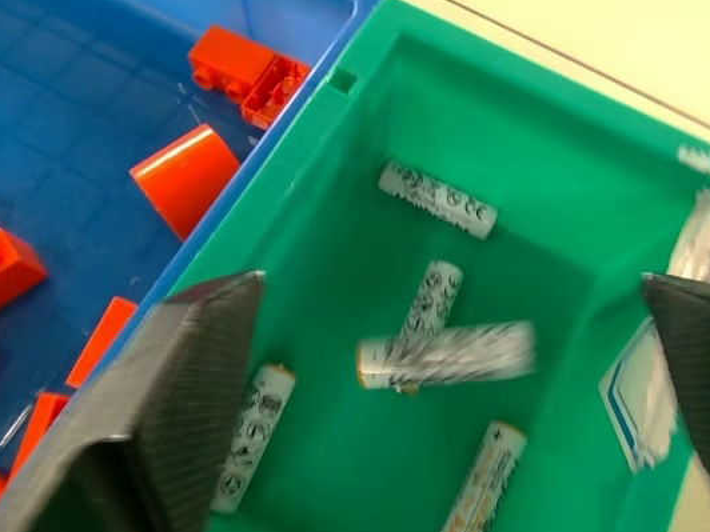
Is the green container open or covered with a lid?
Open, with no lid
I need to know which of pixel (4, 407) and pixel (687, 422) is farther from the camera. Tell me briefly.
pixel (4, 407)
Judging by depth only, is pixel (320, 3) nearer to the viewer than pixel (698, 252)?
no
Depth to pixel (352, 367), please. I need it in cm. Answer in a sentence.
Pixel (352, 367) sits about 19.3 cm away.
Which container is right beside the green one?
A blue bin holding red objects is next to the green one.
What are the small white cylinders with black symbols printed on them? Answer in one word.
Batteries
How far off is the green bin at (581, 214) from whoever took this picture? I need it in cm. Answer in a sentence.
The camera is 18.2 cm from the green bin at (581, 214).
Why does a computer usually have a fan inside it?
A fan moves air over the hot parts, such as the processor, to keep them from overheating.
